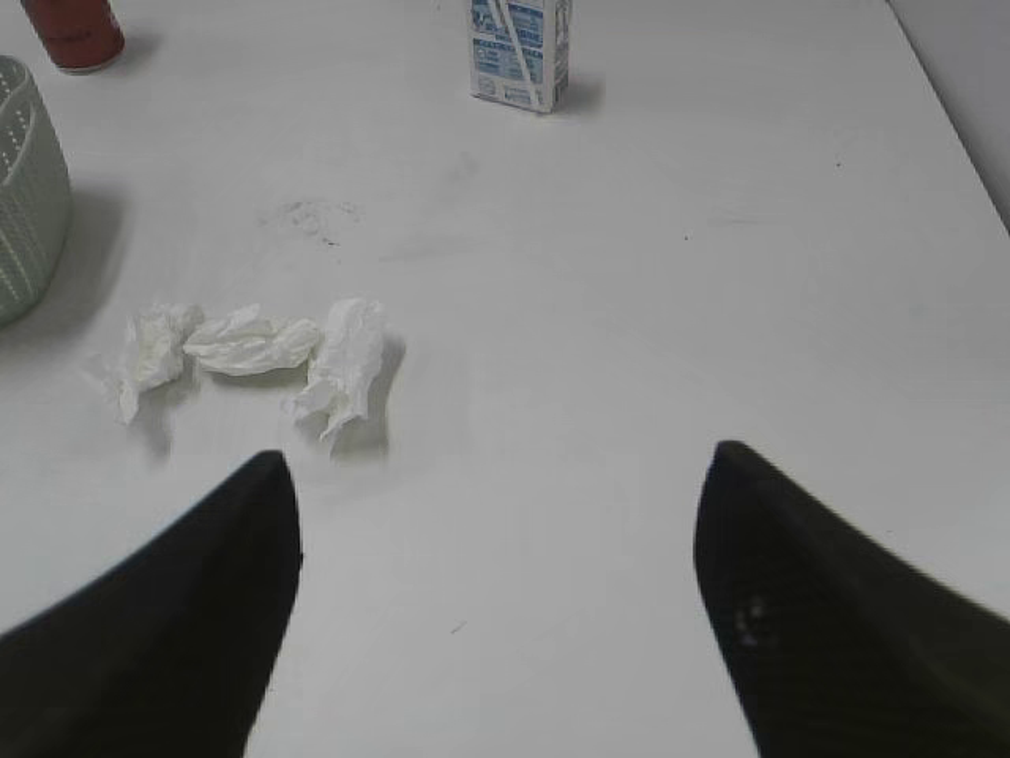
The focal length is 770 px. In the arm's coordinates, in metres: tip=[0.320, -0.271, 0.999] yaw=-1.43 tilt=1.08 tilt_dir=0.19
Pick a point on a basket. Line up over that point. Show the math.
Basket: at (33, 166)
Going straight down, the gripper lands: below the picture
Offset right in the picture ≈ -0.262 m
Offset up in the picture ≈ 0.287 m
Picture right, in the arm's axes = (cos(yaw), sin(yaw)) = (cos(-1.43), sin(-1.43)) = (0.140, -0.990)
Picture up, in the arm's axes = (-sin(yaw), cos(yaw)) = (0.990, 0.140)
Move = offset right · picture right + offset up · picture up = -0.262 · (0.140, -0.990) + 0.287 · (0.990, 0.140) = (0.247, 0.300) m
New position = tip + move = (0.320, -0.271) + (0.247, 0.300) = (0.567, 0.029) m
Length of the move = √(0.247² + 0.300²) = 0.389 m
Lined up before moving (within 0.02 m)? 0.389 ≥ 0.02, so no
